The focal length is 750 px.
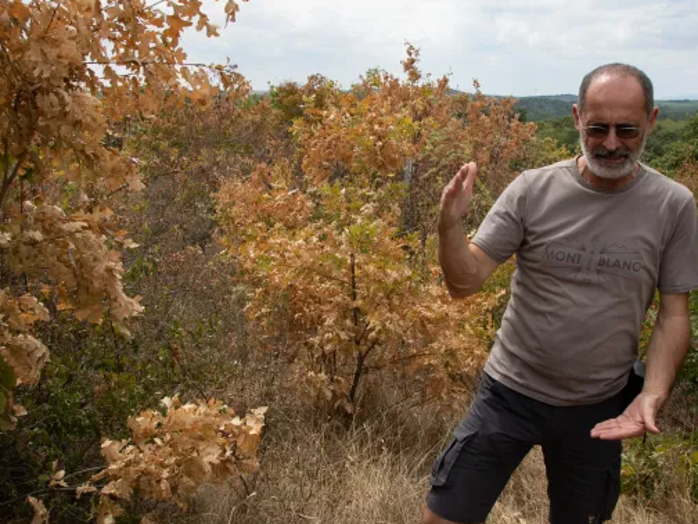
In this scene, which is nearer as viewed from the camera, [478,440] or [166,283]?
[478,440]

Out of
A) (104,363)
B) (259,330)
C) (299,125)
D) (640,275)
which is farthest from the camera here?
(299,125)

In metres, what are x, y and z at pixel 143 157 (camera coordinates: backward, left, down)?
(-8.75, 2.41, -1.23)

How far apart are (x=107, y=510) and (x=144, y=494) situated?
0.11m

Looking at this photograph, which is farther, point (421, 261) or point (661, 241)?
point (421, 261)

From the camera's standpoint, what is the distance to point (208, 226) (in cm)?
871

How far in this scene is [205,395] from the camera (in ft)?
12.3

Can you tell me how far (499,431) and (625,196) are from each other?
0.85 m

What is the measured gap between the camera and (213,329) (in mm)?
4355

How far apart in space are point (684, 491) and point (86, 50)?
305 cm

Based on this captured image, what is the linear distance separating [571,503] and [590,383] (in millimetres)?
434

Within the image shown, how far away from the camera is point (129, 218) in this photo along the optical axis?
6141 mm

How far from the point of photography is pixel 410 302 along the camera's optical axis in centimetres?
390

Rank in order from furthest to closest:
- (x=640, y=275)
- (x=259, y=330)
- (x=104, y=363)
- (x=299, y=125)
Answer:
(x=299, y=125)
(x=259, y=330)
(x=104, y=363)
(x=640, y=275)

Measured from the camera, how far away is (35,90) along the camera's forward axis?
1.68m

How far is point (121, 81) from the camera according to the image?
72.3 inches

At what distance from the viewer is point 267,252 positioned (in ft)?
13.3

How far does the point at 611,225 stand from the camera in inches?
91.5

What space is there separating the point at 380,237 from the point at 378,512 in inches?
55.0

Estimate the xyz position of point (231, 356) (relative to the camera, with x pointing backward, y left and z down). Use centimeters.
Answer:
(-474, 75, 60)

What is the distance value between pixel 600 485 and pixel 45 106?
201 centimetres

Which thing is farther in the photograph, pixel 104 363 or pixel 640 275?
pixel 104 363

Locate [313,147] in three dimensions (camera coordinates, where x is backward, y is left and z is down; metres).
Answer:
(-4.99, 0.24, -0.76)
